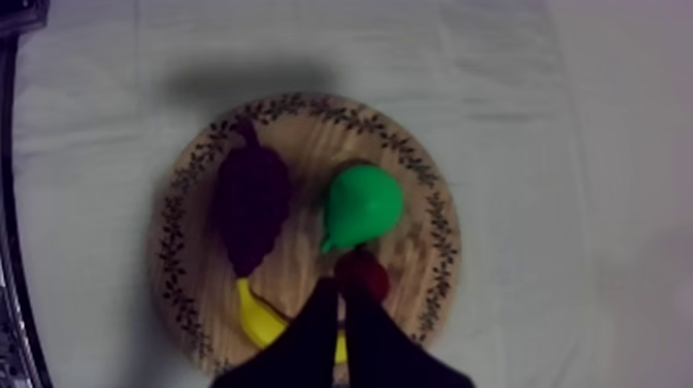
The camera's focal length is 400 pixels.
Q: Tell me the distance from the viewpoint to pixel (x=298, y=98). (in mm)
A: 379
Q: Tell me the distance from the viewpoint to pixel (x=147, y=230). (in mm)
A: 331
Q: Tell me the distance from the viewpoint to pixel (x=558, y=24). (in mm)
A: 515
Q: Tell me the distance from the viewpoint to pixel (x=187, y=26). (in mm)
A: 352
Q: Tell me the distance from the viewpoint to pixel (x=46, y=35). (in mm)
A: 301
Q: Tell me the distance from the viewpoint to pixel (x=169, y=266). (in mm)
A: 327
